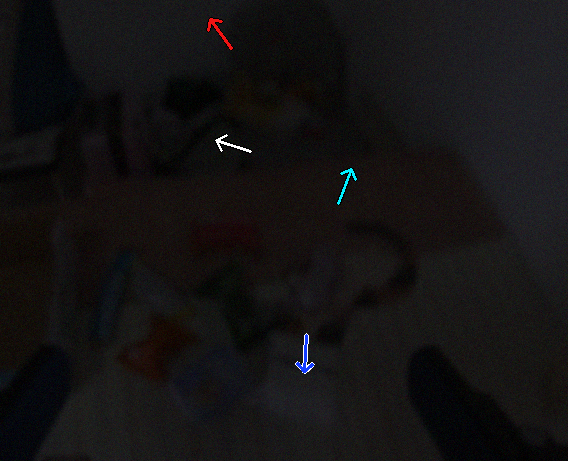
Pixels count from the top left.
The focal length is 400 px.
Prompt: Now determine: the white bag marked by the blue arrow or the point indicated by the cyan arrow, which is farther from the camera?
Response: the point indicated by the cyan arrow

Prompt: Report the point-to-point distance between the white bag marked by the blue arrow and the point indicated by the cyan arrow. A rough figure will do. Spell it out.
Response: forty-three centimetres

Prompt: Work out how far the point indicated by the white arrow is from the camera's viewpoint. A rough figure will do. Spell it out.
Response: one hundred twenty-six centimetres

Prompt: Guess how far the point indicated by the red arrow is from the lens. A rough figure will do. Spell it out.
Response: one hundred nineteen centimetres

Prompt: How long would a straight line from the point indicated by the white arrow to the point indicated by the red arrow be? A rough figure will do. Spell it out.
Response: forty-two centimetres

